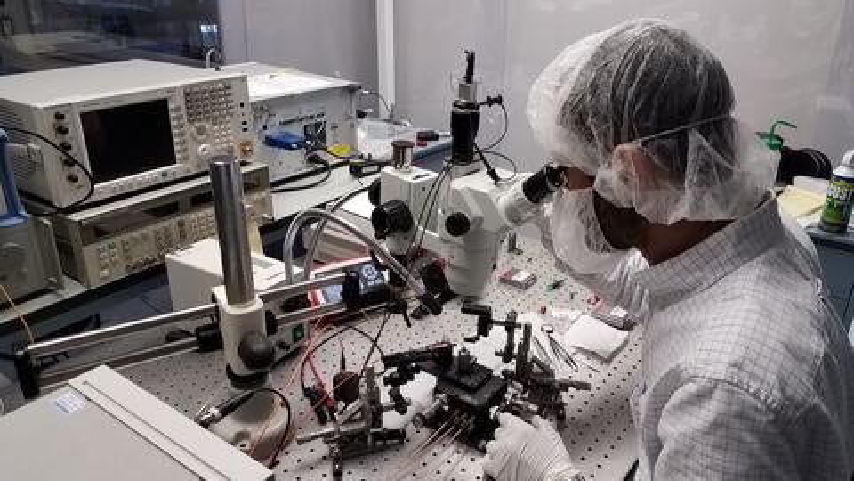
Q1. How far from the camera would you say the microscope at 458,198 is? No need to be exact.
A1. From the lens, the microscope at 458,198 is about 116 centimetres away.

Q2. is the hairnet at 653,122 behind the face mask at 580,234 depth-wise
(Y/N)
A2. N

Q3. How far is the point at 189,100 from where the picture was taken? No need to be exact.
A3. The distance between the camera and the point at 189,100 comes out to 144 centimetres.

